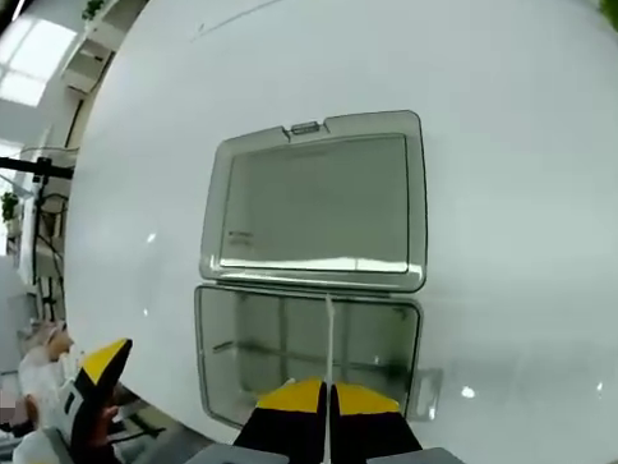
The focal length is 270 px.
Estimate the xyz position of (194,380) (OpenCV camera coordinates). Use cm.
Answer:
(-12.8, 15.7, 24.4)

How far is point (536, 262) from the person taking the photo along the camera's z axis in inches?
5.36

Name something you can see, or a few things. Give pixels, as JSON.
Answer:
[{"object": "divider", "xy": [330, 332]}]

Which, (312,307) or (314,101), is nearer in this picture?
(312,307)

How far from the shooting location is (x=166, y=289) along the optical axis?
27.1 centimetres

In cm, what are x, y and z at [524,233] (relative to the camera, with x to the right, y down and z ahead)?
(14.6, -0.4, 14.3)

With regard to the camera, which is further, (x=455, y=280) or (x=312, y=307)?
(x=312, y=307)

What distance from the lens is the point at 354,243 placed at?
0.166 meters

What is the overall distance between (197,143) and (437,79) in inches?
9.74

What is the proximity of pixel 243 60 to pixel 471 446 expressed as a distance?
444 millimetres

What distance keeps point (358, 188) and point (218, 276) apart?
117 mm

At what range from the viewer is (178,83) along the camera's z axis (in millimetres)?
321

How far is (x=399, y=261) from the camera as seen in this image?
15.1 cm

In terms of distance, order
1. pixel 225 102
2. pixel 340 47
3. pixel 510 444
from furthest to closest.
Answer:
pixel 225 102 > pixel 340 47 > pixel 510 444

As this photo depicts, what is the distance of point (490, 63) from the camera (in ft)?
0.524

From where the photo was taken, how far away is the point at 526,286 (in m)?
0.137

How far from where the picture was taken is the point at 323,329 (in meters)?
0.192

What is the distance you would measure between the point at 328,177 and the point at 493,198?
0.116 metres
